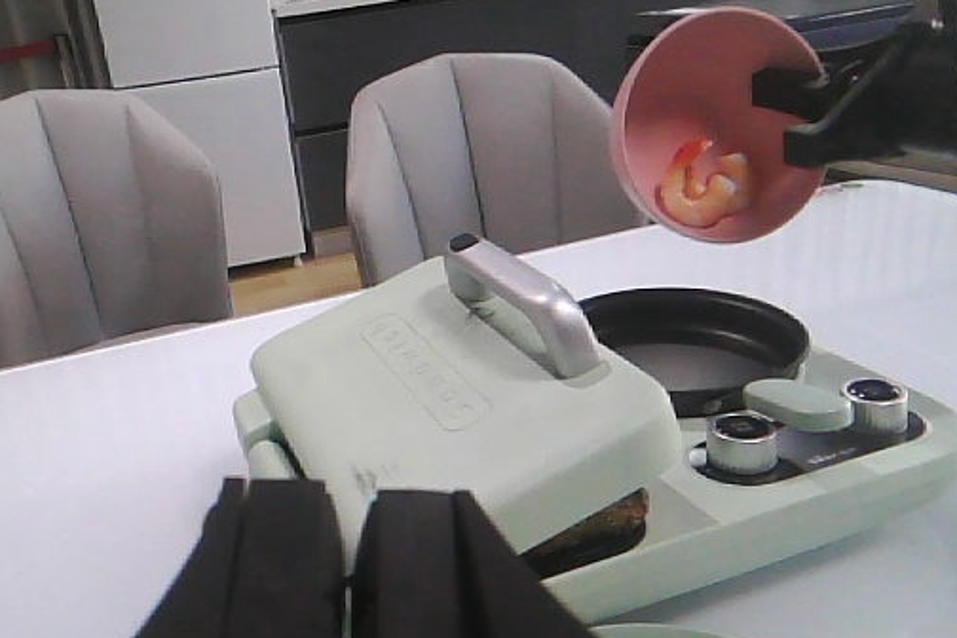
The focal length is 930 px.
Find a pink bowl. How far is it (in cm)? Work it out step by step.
Position in the image: (684, 90)
Edges: (717, 8), (717, 240)
Span in the image = 240 - 8 = 232 px
True span ≈ 12.7 cm
Depth = focal length * true span / span in the image = 930 * 12.7 / 232 = 50.9 cm
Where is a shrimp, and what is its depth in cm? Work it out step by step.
Position in the image: (695, 204)
Edges: (666, 168), (746, 204)
Span in the image = sqrt((746 - 666)^2 + (204 - 168)^2) = 88 px
True span ≈ 5.0 cm
Depth = focal length * true span / span in the image = 930 * 5.0 / 88 = 52.8 cm
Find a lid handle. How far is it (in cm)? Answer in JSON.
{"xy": [481, 270], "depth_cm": 50.2}
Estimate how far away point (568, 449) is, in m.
0.412
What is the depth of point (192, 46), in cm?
321.8
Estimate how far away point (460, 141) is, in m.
1.493
